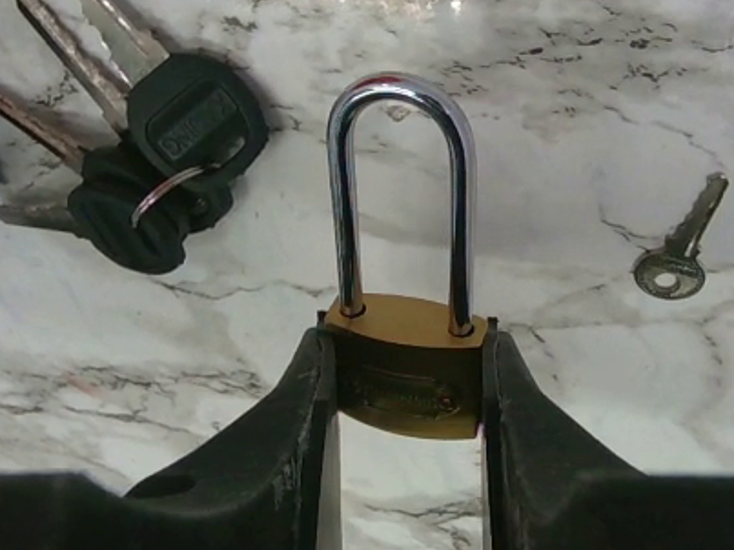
The real-world distance between the spot at pixel (195, 383) and the spot at pixel (235, 230) is approximately 7 cm.
Taking the spot at pixel (662, 95) as the reference, the spot at pixel (235, 230) is farther away by 6 cm.
Between the spot at pixel (683, 24) and the spot at pixel (660, 241), the greater distance from the camera belongs to the spot at pixel (660, 241).
When the spot at pixel (195, 383) and the spot at pixel (314, 53) are compared by camera distance, the farther is the spot at pixel (195, 383).
From where the picture was taken, the spot at pixel (155, 128) is about 16 cm away.
Straight-line distance, the spot at pixel (314, 53) to the spot at pixel (660, 241): 9 cm.
